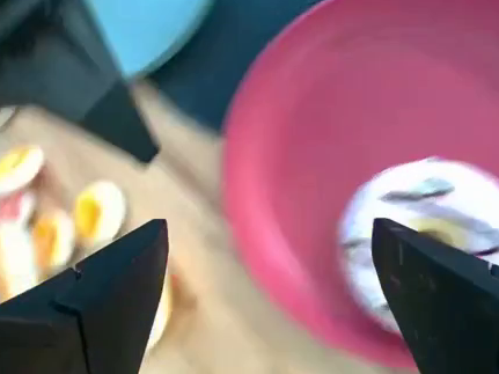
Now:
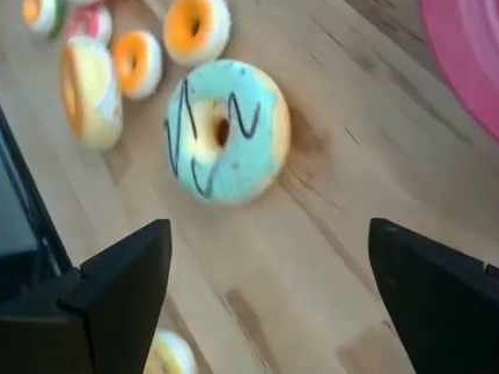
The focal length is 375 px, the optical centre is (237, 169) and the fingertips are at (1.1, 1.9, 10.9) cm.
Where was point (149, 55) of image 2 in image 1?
[64, 231]
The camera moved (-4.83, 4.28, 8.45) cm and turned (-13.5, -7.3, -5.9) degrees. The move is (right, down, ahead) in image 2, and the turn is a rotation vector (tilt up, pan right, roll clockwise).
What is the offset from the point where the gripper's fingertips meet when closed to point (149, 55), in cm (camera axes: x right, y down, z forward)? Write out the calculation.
In image 1: (64, 231)
Lens distortion: small
Without the rotation = (64, 231) rotated by (13.5, 7.3, 5.9) degrees = (119, 127)
Shift in y = 127 - 55 = 72 px
Pixels from centre = 127 - 169 = -42 px
Depth = (focal length * move down - pixels from centre * move ahead) / shift = (375 * 4.28 - (-42) * 8.45) / 72 = (1605 - (-354.9)) / 72 = 1959.9 / 72 = 27.2 cm
Right of the camera = (x - centre x) * depth / focal length = (149 - 237) * 27.2 / 375 = -6.4 cm
Down from the camera = (y - centre y) * depth / focal length = (55 - 169) * 27.2 / 375 = -8.3 cm
From the fingertips = (right, down, depth) - fingertips = (-6.4, -8.3, 27.2) - (1.1, 1.9, 10.9) = (-7.5, -10.2, 16.3) cm
Is that point where the fingertips would close? no
